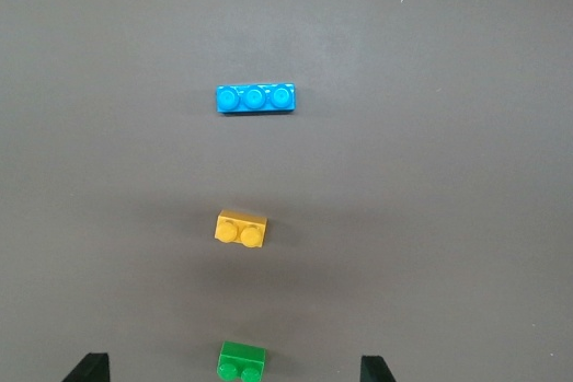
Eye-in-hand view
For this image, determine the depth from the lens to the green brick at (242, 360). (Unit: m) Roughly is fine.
Roughly 0.58 m.

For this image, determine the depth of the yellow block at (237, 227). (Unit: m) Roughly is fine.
Roughly 0.54 m.

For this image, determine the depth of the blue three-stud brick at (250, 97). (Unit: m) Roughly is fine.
Roughly 0.50 m.

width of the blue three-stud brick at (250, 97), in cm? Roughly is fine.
About 3 cm.

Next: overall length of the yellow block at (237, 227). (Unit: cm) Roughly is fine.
It comes to about 6 cm.

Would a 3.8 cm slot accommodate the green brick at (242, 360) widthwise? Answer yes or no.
No

